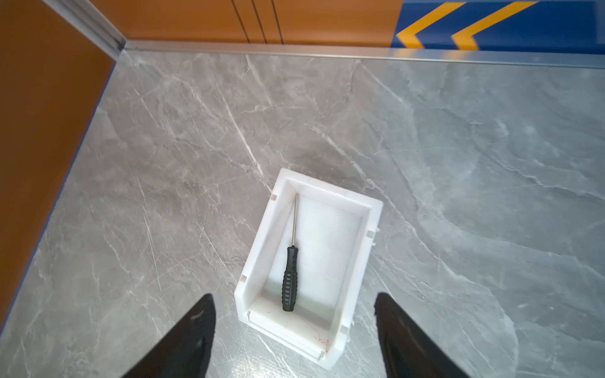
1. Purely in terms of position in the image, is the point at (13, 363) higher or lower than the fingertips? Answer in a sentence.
The point at (13, 363) is lower in the image.
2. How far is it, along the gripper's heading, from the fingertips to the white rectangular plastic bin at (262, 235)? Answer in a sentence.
Along the gripper's pointing direction, the white rectangular plastic bin at (262, 235) lies ahead of the fingertips by 12.8 centimeters.
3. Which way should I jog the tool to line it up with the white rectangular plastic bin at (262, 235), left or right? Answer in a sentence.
The white rectangular plastic bin at (262, 235) is positioned to the gripper's left.
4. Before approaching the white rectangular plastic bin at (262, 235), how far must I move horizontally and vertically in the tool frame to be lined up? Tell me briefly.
Move the gripper 3.7 centimeters left and 7.0 centimeters down.
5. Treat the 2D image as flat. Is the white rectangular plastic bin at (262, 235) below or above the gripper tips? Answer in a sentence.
The white rectangular plastic bin at (262, 235) appears above the gripper tips in the 2D image.
